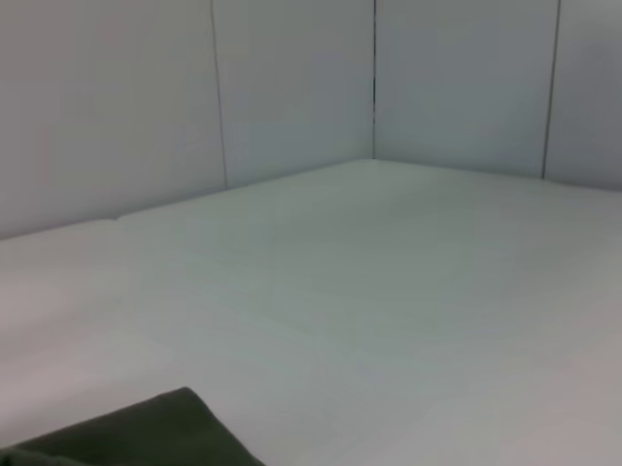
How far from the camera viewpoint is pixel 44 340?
0.497m

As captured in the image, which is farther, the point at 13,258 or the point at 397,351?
the point at 13,258

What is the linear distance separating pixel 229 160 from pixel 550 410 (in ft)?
2.530

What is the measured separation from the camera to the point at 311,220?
2.721ft

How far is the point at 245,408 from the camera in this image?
38.6cm

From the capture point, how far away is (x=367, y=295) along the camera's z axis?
1.835 feet

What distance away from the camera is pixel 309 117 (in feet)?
3.770

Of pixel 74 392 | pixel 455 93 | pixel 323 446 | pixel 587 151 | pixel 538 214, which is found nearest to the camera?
pixel 323 446

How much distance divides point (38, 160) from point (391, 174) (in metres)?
0.600

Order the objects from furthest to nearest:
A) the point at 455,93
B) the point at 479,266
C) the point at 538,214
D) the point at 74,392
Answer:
the point at 455,93 → the point at 538,214 → the point at 479,266 → the point at 74,392

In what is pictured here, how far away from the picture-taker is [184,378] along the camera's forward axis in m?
0.427

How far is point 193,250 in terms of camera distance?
71.8 centimetres

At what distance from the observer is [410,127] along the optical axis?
1185 mm

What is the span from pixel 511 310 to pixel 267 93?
688mm

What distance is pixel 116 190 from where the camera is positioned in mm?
914

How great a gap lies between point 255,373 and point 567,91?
0.750 meters

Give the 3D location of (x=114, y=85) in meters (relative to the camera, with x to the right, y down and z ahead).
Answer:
(-0.286, -0.215, 0.878)

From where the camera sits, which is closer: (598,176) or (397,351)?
(397,351)

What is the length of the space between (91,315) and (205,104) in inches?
20.91

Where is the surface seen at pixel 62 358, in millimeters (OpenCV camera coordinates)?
(-192, 97, 466)

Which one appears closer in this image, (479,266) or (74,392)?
(74,392)

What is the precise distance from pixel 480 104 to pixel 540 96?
0.112 meters

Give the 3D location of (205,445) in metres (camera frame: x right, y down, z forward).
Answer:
(-0.060, 0.121, 0.341)
